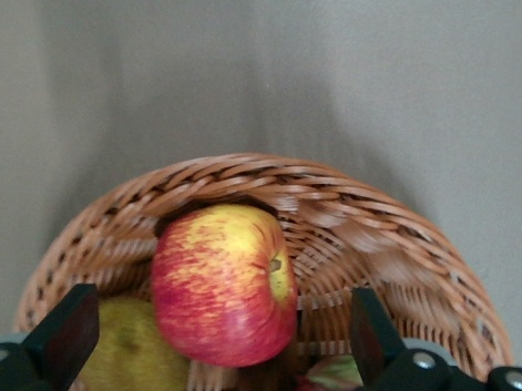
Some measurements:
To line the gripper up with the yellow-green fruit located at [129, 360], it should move 4.7 cm left and 3.8 cm down.
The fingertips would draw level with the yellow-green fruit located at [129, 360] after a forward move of 3.2 cm.
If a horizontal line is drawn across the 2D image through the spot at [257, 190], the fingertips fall below it.
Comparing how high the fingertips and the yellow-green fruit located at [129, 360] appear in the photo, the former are higher.
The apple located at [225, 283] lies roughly 1.4 cm from the fingertips.
